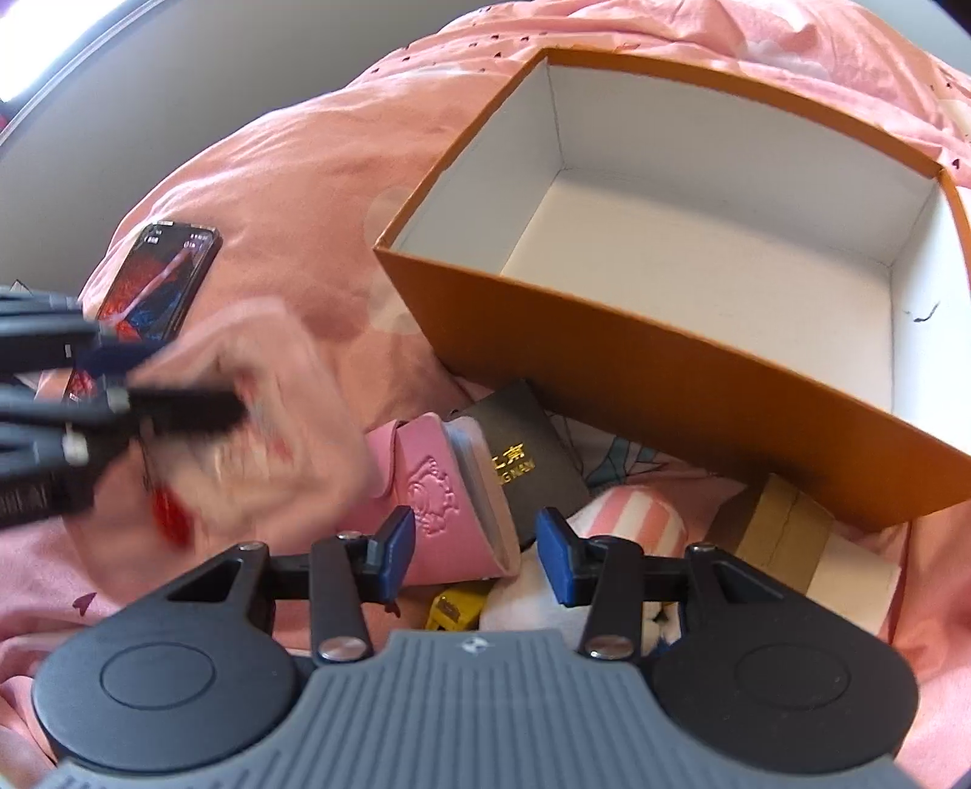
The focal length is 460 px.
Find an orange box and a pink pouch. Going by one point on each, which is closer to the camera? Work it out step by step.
Orange box: at (716, 269), depth ≈ 27.6 cm
Pink pouch: at (419, 467), depth ≈ 17.8 cm
Comparison: 17.8 < 27.6
Answer: pink pouch
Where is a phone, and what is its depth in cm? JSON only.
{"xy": [156, 283], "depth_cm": 21.9}
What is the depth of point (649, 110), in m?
0.252
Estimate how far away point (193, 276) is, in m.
0.222
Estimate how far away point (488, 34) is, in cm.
44.2
